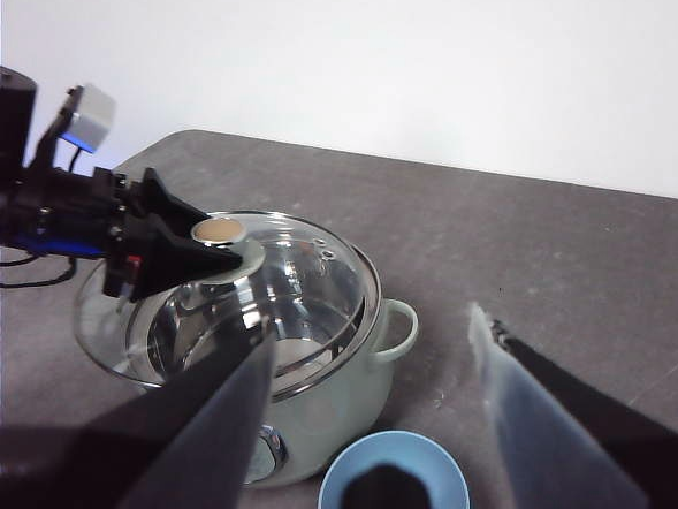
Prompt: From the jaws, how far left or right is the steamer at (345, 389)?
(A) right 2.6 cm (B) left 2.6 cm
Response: B

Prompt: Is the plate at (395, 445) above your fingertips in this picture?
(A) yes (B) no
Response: B

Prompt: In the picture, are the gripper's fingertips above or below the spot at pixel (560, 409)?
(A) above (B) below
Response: A

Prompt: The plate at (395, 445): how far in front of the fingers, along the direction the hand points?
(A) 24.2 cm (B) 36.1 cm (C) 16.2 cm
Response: A

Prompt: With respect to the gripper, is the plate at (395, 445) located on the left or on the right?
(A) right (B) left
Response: A

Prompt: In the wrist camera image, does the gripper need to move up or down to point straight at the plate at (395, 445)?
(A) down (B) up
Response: A

